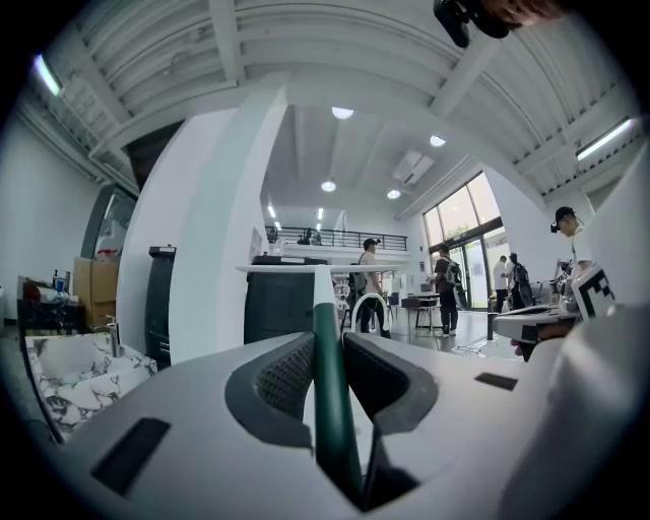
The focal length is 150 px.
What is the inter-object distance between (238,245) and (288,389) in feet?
1.979

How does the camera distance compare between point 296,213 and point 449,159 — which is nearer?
point 449,159

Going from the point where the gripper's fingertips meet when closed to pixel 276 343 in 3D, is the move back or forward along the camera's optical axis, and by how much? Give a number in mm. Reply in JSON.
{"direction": "back", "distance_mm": 32}

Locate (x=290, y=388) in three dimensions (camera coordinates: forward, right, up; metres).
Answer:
(0.068, -0.019, -0.072)

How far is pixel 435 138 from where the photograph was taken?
3309 mm

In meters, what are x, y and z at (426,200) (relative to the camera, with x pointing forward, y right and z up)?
(5.555, 4.166, 2.415)

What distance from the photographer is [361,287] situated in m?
2.053

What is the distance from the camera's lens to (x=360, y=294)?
2.052m

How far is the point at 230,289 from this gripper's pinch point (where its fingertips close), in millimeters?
534

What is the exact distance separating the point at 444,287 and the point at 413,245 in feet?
15.115

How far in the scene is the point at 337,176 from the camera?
230.40 inches

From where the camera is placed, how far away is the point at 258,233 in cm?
274.1

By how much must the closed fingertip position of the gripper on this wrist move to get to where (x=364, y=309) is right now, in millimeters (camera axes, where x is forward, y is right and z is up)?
(1994, 530, -681)

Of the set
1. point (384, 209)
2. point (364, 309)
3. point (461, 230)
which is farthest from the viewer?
point (384, 209)

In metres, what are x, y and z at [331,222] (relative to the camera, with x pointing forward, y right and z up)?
(6.762, 0.228, 1.581)

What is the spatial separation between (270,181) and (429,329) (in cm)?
731.1

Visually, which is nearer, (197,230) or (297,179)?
(197,230)

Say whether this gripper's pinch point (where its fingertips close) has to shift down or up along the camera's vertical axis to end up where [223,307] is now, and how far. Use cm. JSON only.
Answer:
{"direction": "down", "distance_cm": 11.5}

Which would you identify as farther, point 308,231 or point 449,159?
point 308,231

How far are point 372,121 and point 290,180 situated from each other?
153.22 inches

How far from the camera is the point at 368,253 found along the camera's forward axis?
7.148ft

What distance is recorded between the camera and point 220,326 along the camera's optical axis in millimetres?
424

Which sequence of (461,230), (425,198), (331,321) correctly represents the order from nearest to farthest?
(331,321)
(461,230)
(425,198)

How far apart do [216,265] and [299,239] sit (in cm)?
617.2

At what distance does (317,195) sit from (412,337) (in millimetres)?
6017

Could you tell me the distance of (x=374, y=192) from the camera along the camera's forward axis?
6.518m

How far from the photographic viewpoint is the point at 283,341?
0.082 metres
